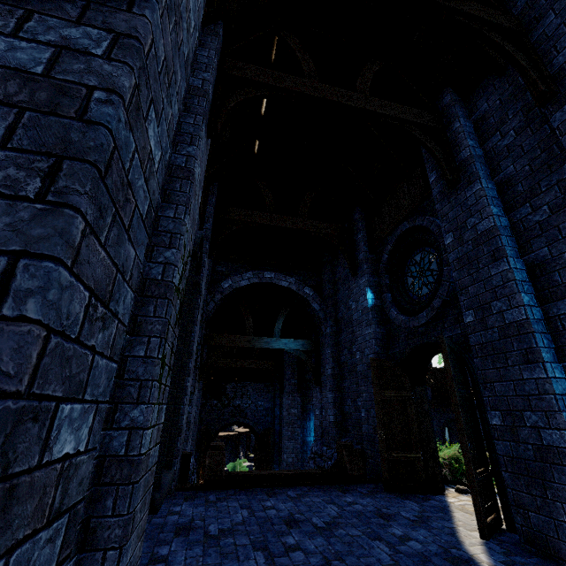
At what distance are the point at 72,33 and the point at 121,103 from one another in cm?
41

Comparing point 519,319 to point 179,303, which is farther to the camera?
point 519,319

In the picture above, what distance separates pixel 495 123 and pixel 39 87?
625 cm

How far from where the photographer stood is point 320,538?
3639 millimetres

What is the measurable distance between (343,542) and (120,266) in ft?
14.0

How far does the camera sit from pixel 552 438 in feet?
10.9

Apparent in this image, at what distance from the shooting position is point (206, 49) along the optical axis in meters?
4.35

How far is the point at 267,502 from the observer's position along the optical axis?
4961 mm

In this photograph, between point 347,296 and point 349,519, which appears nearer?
point 349,519

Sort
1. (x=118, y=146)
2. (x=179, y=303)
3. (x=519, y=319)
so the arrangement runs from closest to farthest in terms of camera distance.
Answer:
(x=118, y=146), (x=179, y=303), (x=519, y=319)

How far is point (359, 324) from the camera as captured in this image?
815 cm

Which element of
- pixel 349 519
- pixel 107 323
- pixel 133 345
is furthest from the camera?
pixel 349 519

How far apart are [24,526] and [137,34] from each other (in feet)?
6.18

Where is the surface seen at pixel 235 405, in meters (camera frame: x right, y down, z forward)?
(-2.91, 7.54, 17.42)

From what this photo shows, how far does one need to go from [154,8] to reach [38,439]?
192 cm

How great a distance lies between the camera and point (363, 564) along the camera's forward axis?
3033mm

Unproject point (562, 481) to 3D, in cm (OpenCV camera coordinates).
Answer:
(314, 223, 318)

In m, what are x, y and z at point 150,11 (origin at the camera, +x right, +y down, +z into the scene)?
(-0.65, -1.33, 1.38)

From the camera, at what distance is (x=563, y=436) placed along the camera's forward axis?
321cm

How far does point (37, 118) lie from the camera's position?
38.9 inches

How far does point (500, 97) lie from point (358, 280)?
5008 mm

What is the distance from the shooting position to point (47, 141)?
0.96 metres

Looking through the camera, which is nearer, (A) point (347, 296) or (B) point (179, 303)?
(B) point (179, 303)
